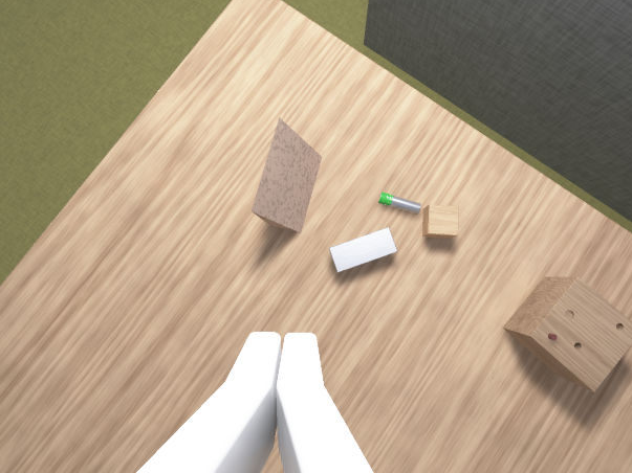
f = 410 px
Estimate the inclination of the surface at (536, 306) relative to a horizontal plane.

90 degrees.

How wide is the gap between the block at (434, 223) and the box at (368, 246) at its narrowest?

1.5 inches.

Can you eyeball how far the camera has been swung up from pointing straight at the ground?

6 degrees.

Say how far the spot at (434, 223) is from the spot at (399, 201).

2.0 inches.

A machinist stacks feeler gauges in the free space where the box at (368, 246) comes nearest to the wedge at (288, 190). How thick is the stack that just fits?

1.6 inches.

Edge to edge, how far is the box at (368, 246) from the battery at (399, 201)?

1.1 inches.

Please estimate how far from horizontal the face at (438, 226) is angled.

0 degrees.

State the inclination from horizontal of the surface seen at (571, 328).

0 degrees.

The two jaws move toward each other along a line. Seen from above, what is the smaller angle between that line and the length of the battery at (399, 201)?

16 degrees.

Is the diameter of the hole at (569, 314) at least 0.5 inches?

No.

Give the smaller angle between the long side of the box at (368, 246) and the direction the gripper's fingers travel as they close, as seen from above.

20 degrees.

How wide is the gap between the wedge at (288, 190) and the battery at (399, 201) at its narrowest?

3.3 inches.

